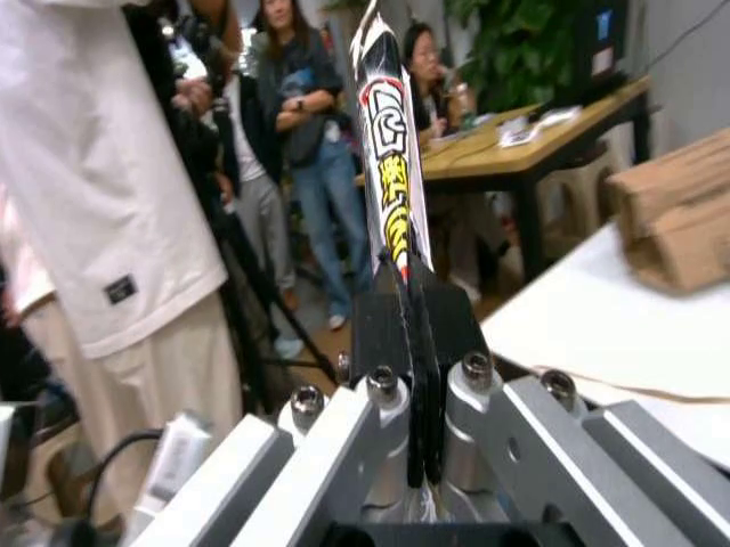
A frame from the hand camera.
Depth comparison between the spot at [221, 425] and the spot at [305, 82]: which is farther? the spot at [305, 82]
camera to the spot at [675, 73] distance pls
Use m. ~2.13 metres
Between the spot at [640, 45] and the spot at [566, 351], what's the distance (m)? ~2.58 metres
The spot at [566, 351] or the spot at [640, 45]: which one is nearer the camera? the spot at [566, 351]
